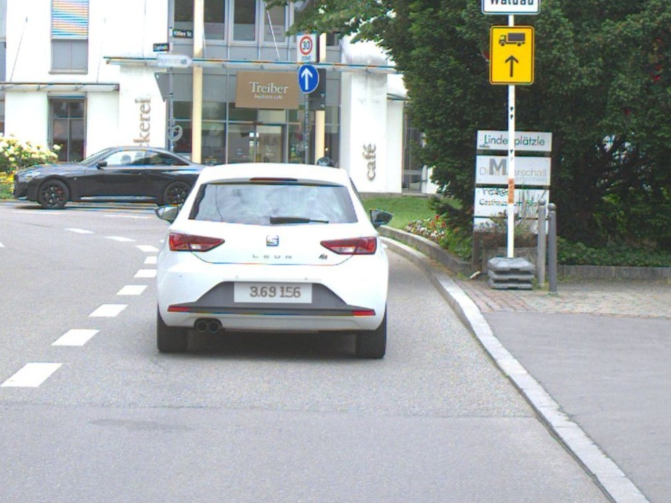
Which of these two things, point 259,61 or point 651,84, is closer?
point 651,84

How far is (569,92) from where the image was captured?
2494cm

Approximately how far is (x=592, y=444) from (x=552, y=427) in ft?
3.49

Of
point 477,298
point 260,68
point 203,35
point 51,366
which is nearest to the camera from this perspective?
point 51,366

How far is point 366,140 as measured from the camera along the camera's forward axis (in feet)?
217

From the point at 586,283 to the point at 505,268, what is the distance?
2.91 ft

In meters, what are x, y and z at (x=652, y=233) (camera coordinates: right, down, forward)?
(3.84, -0.23, 28.61)

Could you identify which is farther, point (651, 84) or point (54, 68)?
point (54, 68)

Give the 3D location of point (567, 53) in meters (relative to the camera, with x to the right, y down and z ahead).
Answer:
(2.43, -2.07, 24.63)

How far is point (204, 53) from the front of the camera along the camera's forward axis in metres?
56.4

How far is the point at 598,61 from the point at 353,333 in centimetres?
890

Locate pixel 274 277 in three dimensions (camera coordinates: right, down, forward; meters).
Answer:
(-0.43, 0.18, 16.55)

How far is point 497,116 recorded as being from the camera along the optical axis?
26.1 m

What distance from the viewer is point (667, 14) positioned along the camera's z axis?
25187mm

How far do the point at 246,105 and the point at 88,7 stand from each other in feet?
16.9

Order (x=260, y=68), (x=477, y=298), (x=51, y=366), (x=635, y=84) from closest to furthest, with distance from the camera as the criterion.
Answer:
(x=51, y=366), (x=477, y=298), (x=635, y=84), (x=260, y=68)

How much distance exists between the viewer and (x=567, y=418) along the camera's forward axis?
46.0 ft

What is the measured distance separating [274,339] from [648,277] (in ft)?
33.0

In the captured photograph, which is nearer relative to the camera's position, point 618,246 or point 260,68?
point 618,246

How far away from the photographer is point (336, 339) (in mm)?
16749

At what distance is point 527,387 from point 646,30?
911 centimetres

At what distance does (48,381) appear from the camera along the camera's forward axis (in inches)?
607

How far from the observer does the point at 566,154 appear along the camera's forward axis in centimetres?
2534
